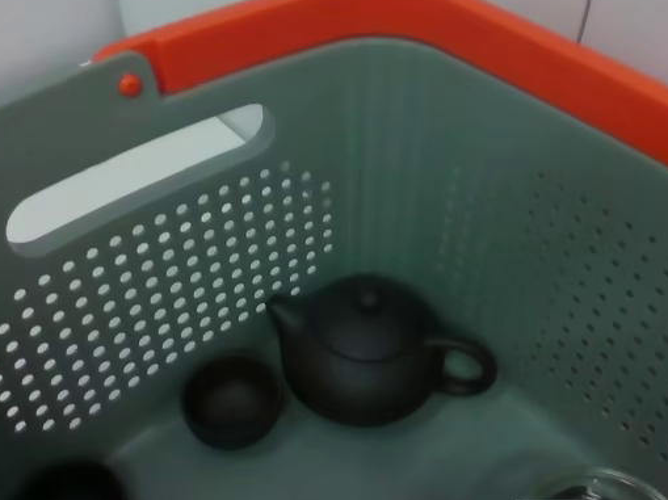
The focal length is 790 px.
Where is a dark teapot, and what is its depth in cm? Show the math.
Location: (365, 347)
Opposite edges: (366, 276), (402, 417)
Apparent size = √((402 - 366)² + (417 - 276)²) = 146 px
Actual size ≈ 7.2 cm
Depth = focal length · actual size / apparent size = 790 · 7.2 / 146 = 39.0 cm
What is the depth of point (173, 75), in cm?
29.7
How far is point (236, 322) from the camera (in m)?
0.40
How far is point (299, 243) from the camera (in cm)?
39.3
